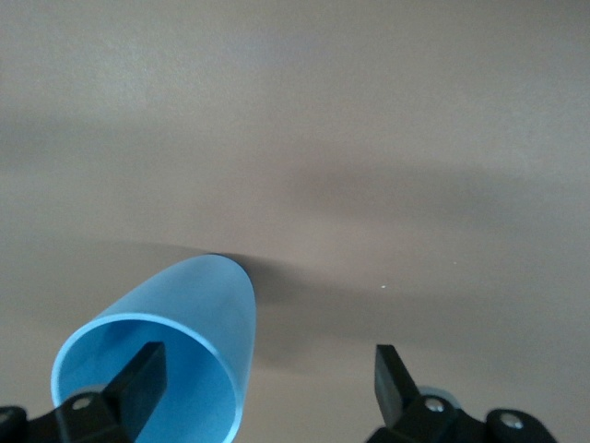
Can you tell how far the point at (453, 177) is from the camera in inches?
Approximately 8.7 in.

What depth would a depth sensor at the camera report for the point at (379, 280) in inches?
Approximately 9.5 in.

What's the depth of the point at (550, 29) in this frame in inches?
Approximately 7.8 in.

